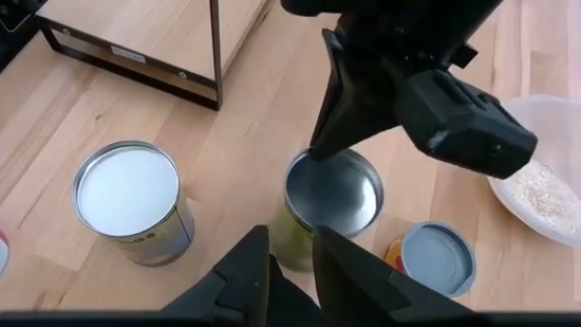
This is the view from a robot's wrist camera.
Query: I want a half-size crop that includes the blue-lidded can located at (431, 257). Which half do I discard, left or right?
Result: left
Query: Drag the blue-lidded can located at (431, 257) horizontally toward the nearest side edge of the frame. Which of its sides is at the front, left or right?
Result: right
